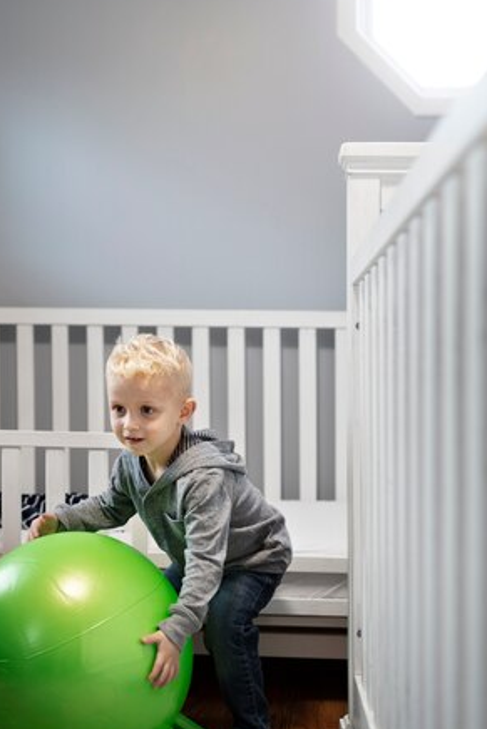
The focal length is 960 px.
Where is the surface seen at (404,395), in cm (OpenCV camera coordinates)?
(14, 3, 82)

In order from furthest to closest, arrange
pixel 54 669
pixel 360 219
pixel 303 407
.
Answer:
pixel 303 407 > pixel 360 219 > pixel 54 669

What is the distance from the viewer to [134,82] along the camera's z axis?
7.50 ft

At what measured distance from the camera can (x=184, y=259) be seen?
2.28m

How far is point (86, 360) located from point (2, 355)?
207 mm

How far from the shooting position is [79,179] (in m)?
2.28

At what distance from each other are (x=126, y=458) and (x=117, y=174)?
0.99 metres

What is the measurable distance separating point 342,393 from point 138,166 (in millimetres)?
720

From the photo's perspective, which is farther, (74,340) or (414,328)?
(74,340)

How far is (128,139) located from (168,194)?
0.16 meters

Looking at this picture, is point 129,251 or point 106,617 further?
point 129,251

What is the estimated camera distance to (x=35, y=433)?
1528 millimetres

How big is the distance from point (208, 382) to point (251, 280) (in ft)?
0.87

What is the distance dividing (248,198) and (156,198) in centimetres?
22

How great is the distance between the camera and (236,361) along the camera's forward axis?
2.22 m

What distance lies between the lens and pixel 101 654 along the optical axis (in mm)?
1158

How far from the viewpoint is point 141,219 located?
228cm

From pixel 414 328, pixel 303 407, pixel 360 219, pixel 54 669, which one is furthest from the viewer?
pixel 303 407

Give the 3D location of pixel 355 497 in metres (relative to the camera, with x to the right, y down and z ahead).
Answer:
(0.16, 0.19, 1.34)

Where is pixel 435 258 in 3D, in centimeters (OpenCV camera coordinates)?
(13, -7, 65)

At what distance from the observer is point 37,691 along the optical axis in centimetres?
114

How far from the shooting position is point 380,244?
0.97m

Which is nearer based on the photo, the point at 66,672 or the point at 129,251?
the point at 66,672
